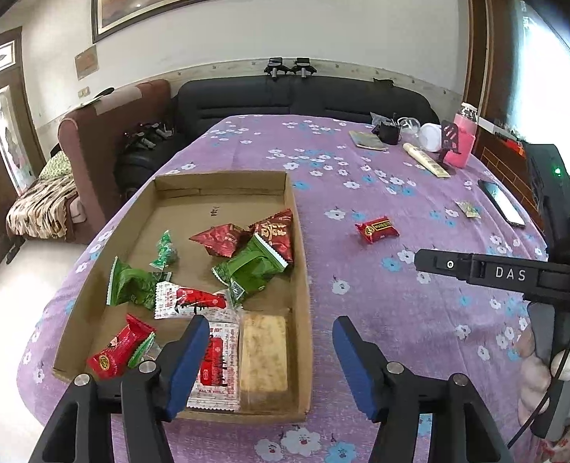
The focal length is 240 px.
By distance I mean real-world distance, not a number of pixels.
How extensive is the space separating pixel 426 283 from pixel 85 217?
64.91 inches

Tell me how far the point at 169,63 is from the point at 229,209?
1.887 m

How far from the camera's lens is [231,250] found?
213 mm

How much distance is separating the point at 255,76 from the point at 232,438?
1749 millimetres

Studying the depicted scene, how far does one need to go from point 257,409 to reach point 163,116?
1834 mm

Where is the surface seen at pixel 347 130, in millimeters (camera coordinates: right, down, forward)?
(181, -294, 635)

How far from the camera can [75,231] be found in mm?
1167

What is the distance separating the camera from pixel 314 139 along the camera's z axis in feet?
1.826

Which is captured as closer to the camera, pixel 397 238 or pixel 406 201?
pixel 397 238

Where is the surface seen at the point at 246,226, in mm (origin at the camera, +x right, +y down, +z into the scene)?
(-47, -6, 289)

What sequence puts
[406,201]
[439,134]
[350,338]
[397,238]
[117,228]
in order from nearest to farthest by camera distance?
[350,338] → [117,228] → [397,238] → [406,201] → [439,134]

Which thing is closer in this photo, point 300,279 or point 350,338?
point 350,338

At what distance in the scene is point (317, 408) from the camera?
0.457ft

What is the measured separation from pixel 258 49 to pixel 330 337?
1834 millimetres

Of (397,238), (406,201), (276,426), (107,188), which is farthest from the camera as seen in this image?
(107,188)

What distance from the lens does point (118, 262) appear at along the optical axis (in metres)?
0.194

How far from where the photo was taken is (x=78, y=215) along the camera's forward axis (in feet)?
3.564

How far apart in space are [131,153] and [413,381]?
4.808ft

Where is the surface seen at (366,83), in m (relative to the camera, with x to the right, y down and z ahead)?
(0.563, -1.020, 1.351)

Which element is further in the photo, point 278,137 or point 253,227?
point 278,137

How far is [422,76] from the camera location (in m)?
1.314

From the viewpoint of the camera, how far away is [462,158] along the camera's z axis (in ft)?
1.641

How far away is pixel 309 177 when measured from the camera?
39.8cm
